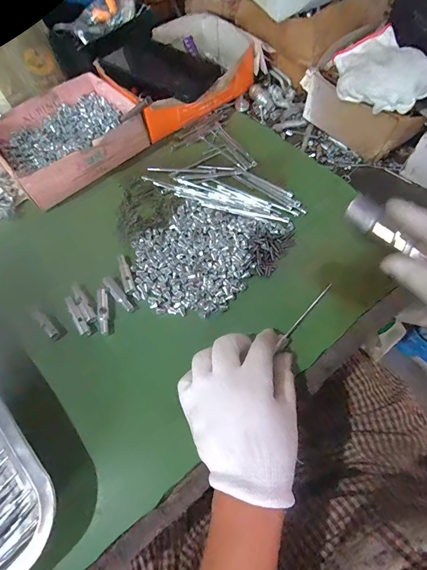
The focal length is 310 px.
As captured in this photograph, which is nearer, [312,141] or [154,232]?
[154,232]

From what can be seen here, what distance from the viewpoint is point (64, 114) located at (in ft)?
1.494

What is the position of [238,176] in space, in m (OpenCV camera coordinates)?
(0.033, -0.142, 0.408)

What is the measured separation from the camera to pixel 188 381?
27.1cm

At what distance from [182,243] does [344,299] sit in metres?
0.190

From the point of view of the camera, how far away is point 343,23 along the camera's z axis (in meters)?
0.408

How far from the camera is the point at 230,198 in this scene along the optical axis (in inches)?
15.44

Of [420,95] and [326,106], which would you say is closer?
[420,95]

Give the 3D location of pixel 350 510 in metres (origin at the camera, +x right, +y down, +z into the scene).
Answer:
(0.140, 0.231, 0.321)

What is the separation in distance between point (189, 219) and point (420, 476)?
39.4cm

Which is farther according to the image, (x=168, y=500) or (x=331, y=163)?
(x=331, y=163)

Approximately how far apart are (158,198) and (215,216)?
0.260ft

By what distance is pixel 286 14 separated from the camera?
14.54 inches

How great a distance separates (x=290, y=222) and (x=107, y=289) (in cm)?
22.3

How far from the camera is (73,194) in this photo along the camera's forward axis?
40.9 centimetres

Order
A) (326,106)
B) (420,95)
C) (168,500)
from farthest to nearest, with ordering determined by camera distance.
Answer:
(326,106), (420,95), (168,500)

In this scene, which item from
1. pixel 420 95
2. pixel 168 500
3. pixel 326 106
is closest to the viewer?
pixel 168 500

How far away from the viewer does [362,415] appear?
1.307ft

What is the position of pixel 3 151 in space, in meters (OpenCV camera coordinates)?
(-0.284, -0.181, 0.424)

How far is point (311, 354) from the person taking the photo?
12.83 inches

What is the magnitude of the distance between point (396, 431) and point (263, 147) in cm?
39.7

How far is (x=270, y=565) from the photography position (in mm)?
218

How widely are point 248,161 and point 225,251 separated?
0.143m
